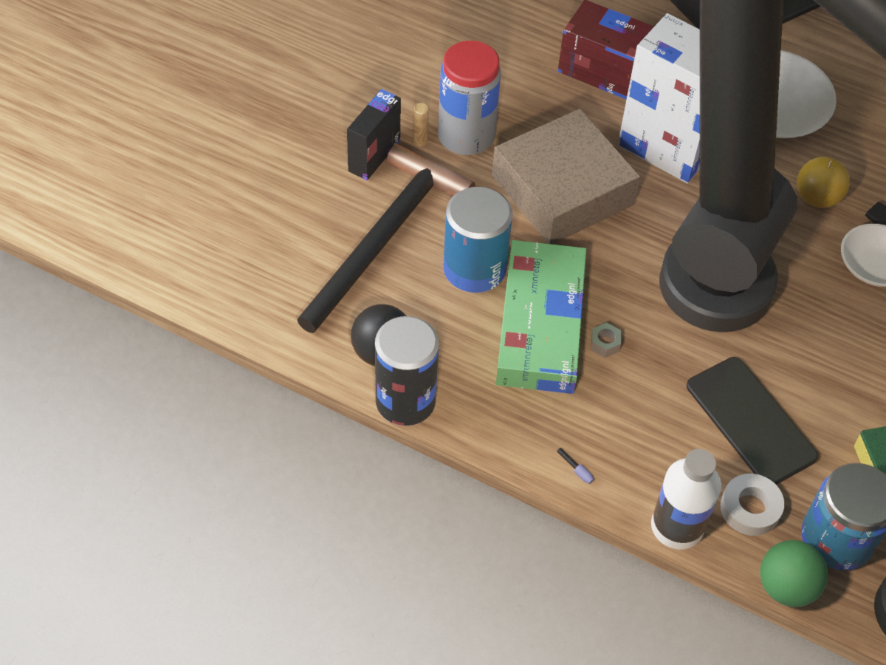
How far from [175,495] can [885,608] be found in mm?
1159

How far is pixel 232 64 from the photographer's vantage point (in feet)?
6.25

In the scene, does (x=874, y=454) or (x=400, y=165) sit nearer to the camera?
(x=874, y=454)

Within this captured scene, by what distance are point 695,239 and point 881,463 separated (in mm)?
309

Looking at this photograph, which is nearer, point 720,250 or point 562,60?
point 720,250

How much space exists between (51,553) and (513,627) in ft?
2.28

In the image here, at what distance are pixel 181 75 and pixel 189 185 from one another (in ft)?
0.60

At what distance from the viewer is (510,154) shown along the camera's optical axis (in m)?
1.77

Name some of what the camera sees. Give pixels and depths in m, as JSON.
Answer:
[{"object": "ball", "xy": [794, 573], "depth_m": 1.461}, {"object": "box", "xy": [665, 100], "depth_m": 1.741}]

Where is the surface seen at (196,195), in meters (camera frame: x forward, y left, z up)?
(1.784, 0.297, 0.165)

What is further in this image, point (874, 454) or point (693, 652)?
point (693, 652)

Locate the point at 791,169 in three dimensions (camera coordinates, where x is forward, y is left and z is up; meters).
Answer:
(1.839, -0.433, 0.202)

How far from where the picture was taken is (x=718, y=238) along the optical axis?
1581mm

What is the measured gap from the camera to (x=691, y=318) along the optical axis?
1688 millimetres

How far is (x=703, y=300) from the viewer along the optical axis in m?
1.68

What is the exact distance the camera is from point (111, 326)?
7.983 ft

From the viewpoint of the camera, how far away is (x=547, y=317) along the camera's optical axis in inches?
65.16

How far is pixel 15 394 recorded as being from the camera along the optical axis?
2354 millimetres
